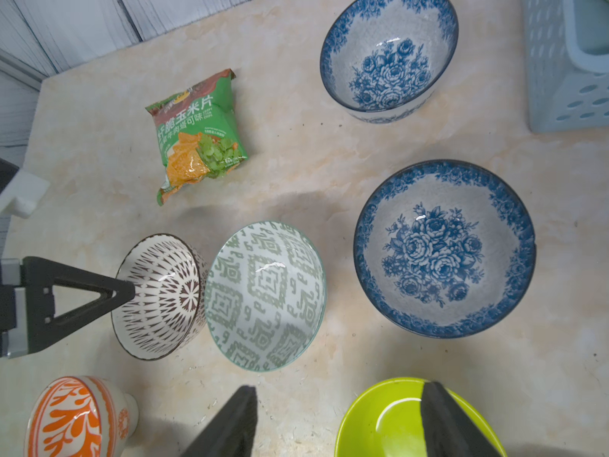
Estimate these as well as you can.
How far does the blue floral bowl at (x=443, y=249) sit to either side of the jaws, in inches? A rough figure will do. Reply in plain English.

I need to move sideways to line up with the blue floral bowl at (x=443, y=249), and the move is 4 inches right.

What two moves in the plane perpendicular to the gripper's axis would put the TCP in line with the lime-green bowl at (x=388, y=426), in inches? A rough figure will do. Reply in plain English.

The sideways and vertical offset from the gripper's axis to the lime-green bowl at (x=388, y=426) is 2 inches right and 5 inches down.

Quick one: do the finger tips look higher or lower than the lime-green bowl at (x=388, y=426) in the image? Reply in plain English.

In the image, the finger tips appear higher than the lime-green bowl at (x=388, y=426).

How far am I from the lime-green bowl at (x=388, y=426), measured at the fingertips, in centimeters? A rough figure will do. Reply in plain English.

Right now, the lime-green bowl at (x=388, y=426) is 15 centimeters from the gripper tips.

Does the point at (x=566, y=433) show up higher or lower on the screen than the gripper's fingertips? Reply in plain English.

The point at (x=566, y=433) is lower in the photo.

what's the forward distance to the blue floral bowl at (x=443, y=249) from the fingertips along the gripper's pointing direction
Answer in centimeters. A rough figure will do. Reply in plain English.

Along the tool axis, the blue floral bowl at (x=443, y=249) sits beyond the tool tip by 14 centimeters.

